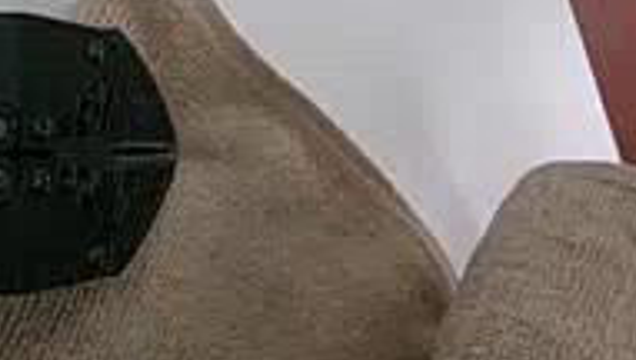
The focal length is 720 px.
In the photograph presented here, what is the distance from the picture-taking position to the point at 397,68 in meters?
0.302

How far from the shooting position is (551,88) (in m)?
0.382

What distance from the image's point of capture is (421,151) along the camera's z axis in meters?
0.306

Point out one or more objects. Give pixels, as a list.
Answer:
- towel (254, 258)

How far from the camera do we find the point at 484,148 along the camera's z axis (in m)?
0.334

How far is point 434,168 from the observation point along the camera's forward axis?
31.0 cm

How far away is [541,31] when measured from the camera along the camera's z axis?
0.383m

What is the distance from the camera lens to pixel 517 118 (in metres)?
0.356
